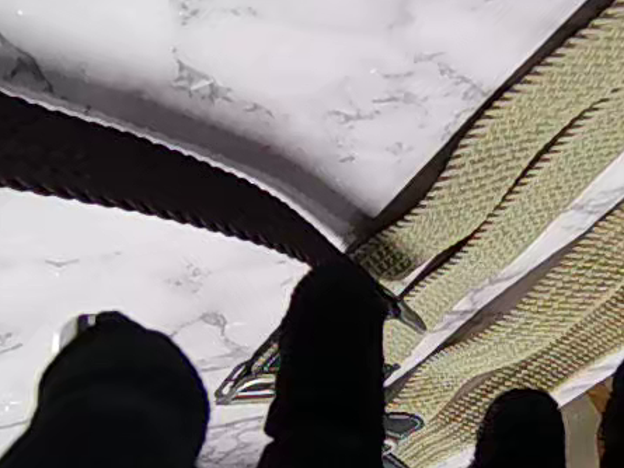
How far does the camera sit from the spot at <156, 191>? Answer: approximately 23.1 cm
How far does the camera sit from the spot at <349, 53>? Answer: approximately 22.4 cm
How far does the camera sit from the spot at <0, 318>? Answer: approximately 29.6 cm
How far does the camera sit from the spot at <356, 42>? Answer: approximately 22.1 cm
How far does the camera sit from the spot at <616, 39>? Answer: approximately 22.3 cm
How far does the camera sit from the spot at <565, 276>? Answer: approximately 34.7 cm
